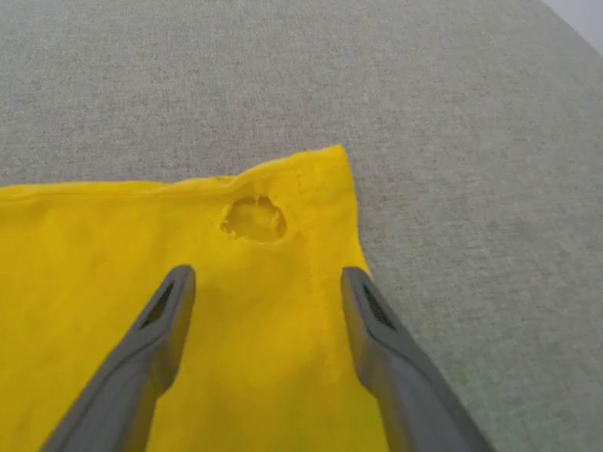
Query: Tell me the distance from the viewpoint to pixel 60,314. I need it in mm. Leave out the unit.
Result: 99
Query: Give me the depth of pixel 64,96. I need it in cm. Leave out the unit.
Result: 15
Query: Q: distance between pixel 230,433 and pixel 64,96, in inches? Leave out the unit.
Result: 6
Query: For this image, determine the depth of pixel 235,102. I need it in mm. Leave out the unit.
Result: 157
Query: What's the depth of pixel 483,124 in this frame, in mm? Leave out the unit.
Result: 165
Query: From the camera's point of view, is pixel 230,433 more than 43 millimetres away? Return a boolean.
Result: true
